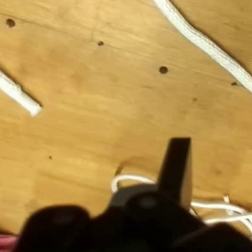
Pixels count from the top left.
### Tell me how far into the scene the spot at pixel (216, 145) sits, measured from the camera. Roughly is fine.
551 millimetres

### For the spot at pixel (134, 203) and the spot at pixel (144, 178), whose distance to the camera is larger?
the spot at pixel (144, 178)

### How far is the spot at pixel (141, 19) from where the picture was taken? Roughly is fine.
482 millimetres

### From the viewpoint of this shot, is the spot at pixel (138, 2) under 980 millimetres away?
yes

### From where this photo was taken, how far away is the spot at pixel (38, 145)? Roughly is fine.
592 millimetres

